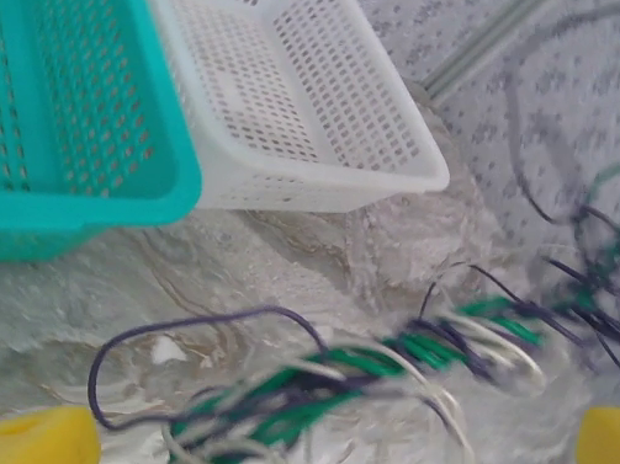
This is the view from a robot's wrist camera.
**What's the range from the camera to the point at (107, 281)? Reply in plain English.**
The point at (107, 281) appears at a camera distance of 0.301 meters.

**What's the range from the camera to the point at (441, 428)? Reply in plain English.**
The point at (441, 428) appears at a camera distance of 0.414 meters.

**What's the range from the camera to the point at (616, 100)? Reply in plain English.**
The point at (616, 100) appears at a camera distance of 0.692 meters.

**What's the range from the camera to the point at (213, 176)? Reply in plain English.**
The point at (213, 176) appears at a camera distance of 0.310 meters.

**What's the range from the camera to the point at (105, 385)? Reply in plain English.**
The point at (105, 385) appears at a camera distance of 0.266 meters.

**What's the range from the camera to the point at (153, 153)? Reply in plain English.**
The point at (153, 153) appears at a camera distance of 0.253 meters.

